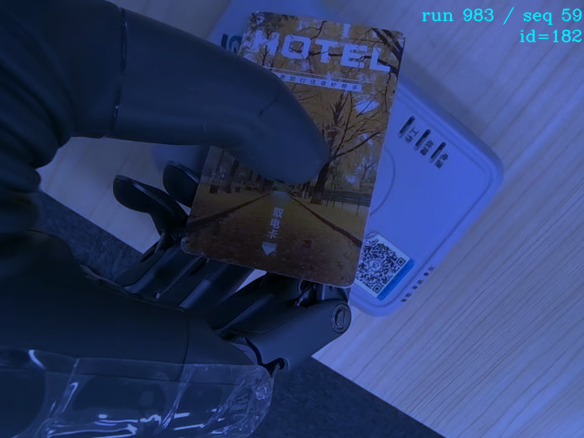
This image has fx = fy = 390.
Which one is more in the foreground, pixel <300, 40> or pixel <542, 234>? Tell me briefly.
Pixel <300, 40>, by the look of it.

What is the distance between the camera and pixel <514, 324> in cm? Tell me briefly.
I'd say 20.5 cm.

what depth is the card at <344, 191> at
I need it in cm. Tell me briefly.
About 12.7 cm.

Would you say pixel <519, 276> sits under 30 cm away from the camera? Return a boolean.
true

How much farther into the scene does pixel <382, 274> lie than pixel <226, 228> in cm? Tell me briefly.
Approximately 3.1 cm.

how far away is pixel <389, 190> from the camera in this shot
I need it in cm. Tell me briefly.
Pixel <389, 190> sits about 15.1 cm away.

